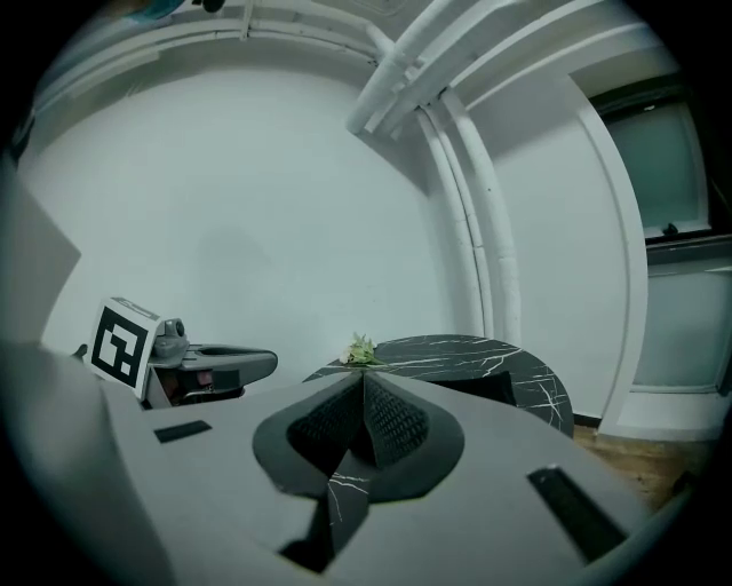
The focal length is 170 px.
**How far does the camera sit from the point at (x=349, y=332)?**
0.796 metres

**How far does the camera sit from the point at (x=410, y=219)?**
1.012 metres

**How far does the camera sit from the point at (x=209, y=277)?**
0.515 metres

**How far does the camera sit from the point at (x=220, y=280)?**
0.536 metres

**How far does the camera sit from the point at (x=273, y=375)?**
0.614 metres

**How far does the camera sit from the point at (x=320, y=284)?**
0.743 metres

